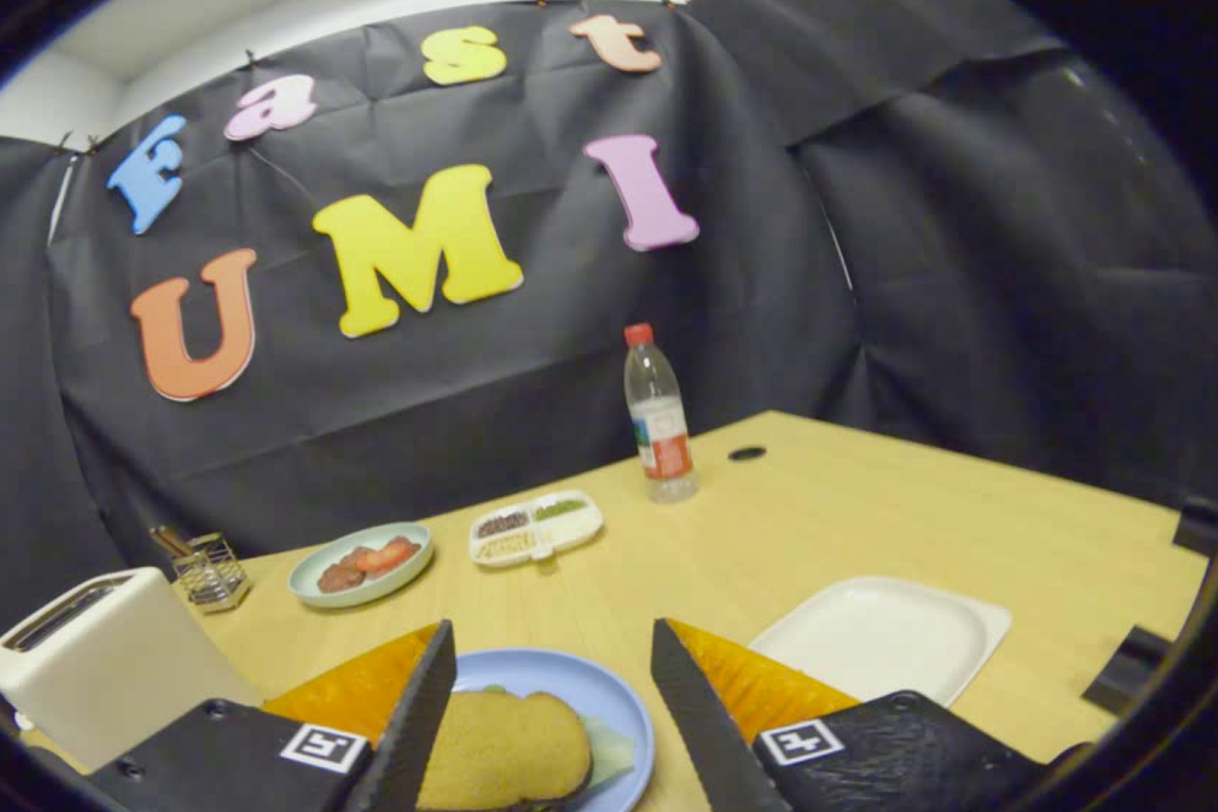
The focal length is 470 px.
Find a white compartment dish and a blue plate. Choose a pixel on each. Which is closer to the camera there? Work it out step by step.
White compartment dish: pixel (543, 532), depth ≈ 53.2 cm
Blue plate: pixel (529, 670), depth ≈ 27.2 cm
Compare the depths: 27.2 < 53.2
Closer to the camera: blue plate
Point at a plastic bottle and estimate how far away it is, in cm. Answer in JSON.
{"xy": [651, 392], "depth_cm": 52.7}
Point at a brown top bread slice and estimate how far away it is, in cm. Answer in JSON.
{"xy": [511, 754], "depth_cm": 17.6}
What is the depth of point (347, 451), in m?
0.799
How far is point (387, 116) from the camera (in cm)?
74.3
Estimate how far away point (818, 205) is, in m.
0.851
